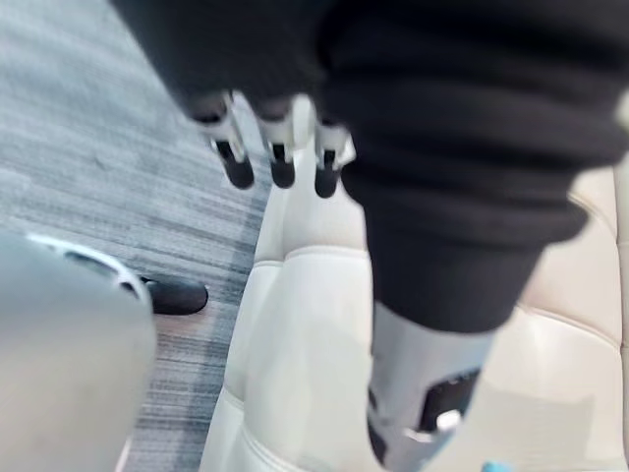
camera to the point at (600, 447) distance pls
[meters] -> 0.348 meters
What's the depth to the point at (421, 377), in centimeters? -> 8.7 centimeters
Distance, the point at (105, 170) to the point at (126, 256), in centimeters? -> 14.8 centimeters
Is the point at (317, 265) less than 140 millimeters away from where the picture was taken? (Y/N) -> N
